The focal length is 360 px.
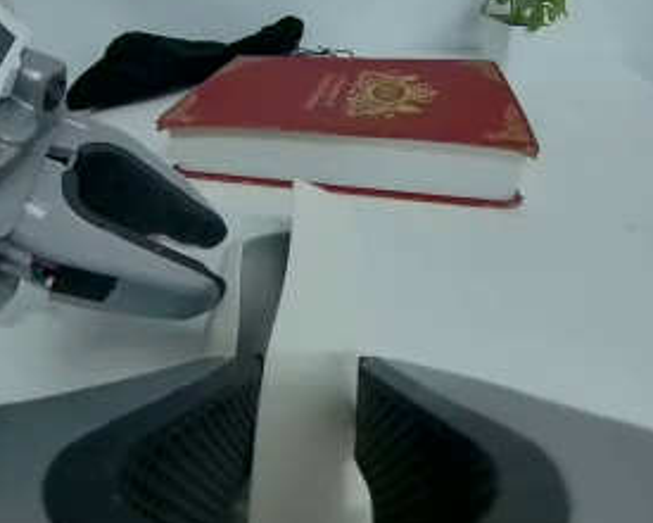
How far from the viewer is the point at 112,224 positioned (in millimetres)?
138

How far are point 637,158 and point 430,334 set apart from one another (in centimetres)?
26.6

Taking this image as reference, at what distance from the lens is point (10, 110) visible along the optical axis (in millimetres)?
102

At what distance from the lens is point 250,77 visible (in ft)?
0.967

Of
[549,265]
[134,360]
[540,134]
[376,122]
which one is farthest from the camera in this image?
[540,134]

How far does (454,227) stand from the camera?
226 mm

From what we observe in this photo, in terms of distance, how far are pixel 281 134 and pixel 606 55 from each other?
0.523 meters

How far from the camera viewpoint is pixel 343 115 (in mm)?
237

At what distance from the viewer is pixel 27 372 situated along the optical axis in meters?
0.167

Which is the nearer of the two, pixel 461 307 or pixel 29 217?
pixel 29 217

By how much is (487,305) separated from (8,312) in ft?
0.956

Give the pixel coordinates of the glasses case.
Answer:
(262, 272)

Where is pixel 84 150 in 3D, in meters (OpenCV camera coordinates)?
(-0.118, -0.049, 0.147)

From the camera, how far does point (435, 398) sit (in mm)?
85

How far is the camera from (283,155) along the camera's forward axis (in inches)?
9.56

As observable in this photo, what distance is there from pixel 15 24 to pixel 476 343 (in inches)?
10.06

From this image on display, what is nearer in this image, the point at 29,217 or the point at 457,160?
the point at 29,217

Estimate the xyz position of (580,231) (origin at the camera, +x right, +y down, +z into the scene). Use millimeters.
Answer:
(168, -14, 211)
